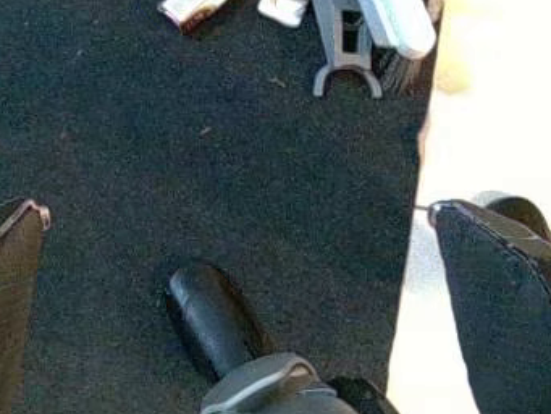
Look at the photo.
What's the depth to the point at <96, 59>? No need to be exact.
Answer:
Roughly 25 in.
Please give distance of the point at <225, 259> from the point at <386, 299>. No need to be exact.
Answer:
Roughly 7 in.
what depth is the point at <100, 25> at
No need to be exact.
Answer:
Roughly 25 in.
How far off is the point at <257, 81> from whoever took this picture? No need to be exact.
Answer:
Roughly 26 in.
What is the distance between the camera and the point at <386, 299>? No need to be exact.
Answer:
Roughly 27 in.
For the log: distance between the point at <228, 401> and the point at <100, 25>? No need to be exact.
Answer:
Roughly 18 in.
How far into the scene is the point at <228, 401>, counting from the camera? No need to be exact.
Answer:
Roughly 13 in.
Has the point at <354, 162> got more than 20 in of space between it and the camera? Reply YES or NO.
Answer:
YES.
